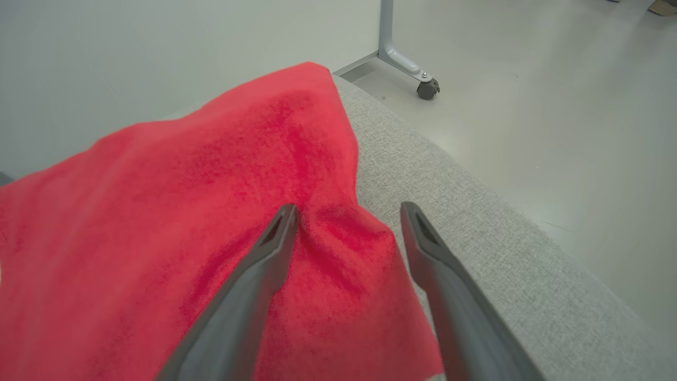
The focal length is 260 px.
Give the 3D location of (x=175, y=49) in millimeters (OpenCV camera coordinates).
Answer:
(-285, -245, 450)

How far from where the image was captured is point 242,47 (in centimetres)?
51.9

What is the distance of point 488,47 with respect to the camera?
932 mm

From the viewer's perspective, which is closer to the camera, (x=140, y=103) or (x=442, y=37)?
(x=140, y=103)

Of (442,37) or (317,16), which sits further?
(442,37)

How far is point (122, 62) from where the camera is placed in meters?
0.411

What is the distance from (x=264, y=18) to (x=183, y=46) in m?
0.162

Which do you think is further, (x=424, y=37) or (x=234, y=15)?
(x=424, y=37)

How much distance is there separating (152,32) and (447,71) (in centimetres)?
82.5

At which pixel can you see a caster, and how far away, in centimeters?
[425, 87], 78.7 centimeters

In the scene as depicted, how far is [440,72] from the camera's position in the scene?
34.27 inches

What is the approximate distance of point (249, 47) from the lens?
0.527 metres

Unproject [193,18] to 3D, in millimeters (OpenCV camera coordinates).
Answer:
(-245, -290, 434)

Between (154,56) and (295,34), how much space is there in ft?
0.928

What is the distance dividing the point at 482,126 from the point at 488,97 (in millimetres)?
137

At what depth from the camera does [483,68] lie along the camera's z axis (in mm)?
880

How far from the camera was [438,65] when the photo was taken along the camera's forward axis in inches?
35.03

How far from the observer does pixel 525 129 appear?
0.744 m
